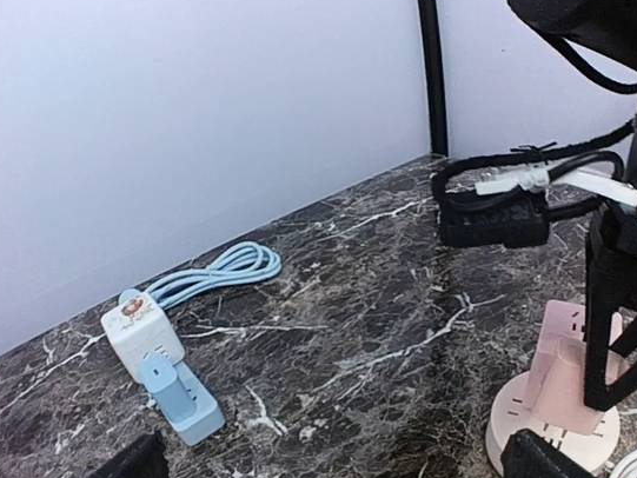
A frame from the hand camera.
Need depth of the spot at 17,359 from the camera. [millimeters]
431 mm or so.

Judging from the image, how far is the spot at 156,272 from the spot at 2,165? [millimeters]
Approximately 289 mm.

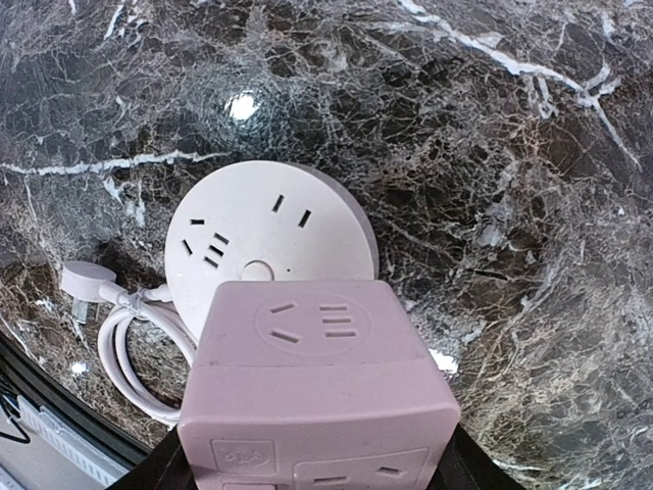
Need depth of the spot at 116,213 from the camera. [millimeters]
197 mm or so.

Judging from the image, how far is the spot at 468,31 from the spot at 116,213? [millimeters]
Approximately 224 mm.

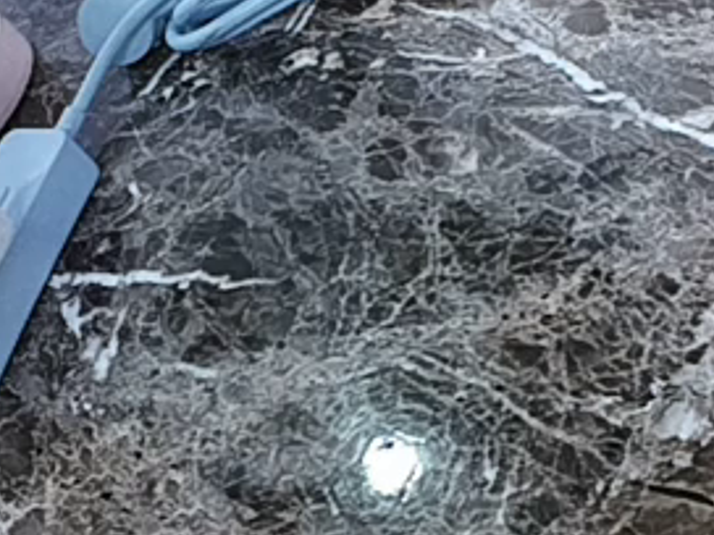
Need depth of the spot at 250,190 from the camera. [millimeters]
318 mm or so.

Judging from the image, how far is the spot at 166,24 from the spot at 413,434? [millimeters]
Approximately 221 mm.

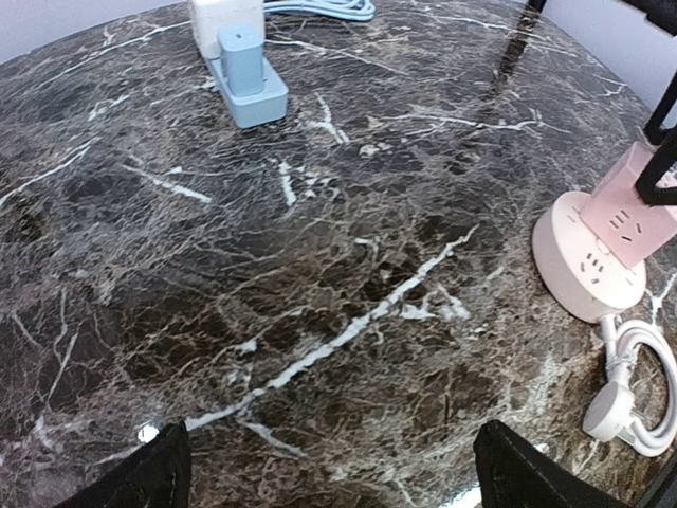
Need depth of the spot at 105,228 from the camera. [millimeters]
212 mm or so.

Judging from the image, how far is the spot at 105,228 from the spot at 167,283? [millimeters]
Approximately 67 mm.

